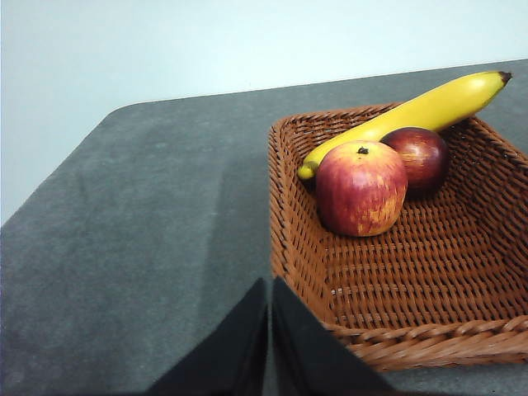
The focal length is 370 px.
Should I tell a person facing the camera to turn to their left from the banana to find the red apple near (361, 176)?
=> No.
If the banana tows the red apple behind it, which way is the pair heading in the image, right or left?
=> Right.
